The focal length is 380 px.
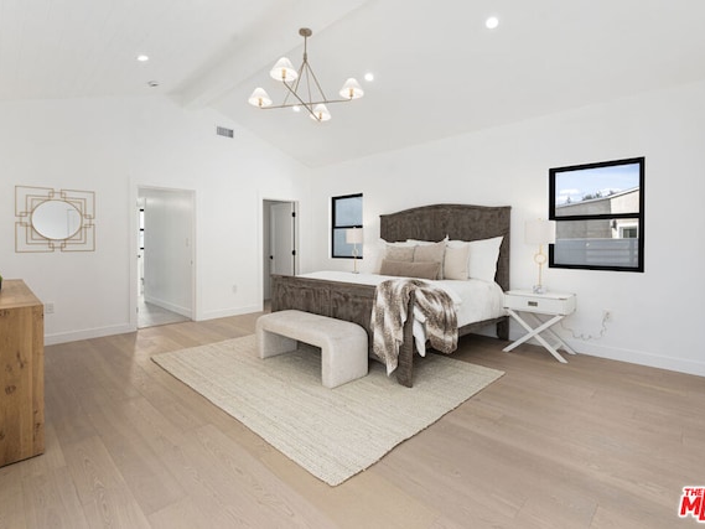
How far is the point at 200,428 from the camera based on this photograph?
92.9 inches

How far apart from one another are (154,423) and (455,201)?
4.02 metres

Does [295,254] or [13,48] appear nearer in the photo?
[13,48]

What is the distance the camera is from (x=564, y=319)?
4.12 metres

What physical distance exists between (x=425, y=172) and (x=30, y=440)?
473 centimetres

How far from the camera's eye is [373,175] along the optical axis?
5.87 metres

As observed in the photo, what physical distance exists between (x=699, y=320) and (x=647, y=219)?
3.15 ft

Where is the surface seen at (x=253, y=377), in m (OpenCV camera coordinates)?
(-0.84, 0.95, 3.22)

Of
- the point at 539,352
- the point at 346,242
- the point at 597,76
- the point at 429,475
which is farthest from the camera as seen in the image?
the point at 346,242

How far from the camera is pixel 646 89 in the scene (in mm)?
3522

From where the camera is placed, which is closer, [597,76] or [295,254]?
[597,76]

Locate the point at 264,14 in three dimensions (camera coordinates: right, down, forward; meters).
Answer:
(-0.77, -2.17, 3.31)

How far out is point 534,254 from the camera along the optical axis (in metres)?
4.32

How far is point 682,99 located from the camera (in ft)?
11.2

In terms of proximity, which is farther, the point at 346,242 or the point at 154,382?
the point at 346,242

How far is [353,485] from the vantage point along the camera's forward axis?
1844mm

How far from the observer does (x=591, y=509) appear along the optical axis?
5.57 feet

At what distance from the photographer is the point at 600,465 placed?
204cm

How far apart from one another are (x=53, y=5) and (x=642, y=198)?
4863mm

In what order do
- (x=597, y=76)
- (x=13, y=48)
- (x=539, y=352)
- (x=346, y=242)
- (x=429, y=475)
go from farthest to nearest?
(x=346, y=242) → (x=539, y=352) → (x=597, y=76) → (x=13, y=48) → (x=429, y=475)

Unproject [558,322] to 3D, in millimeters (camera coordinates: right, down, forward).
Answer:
(2179, 618, 4147)

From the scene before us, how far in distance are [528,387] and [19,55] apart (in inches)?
187

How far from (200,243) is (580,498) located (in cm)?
513
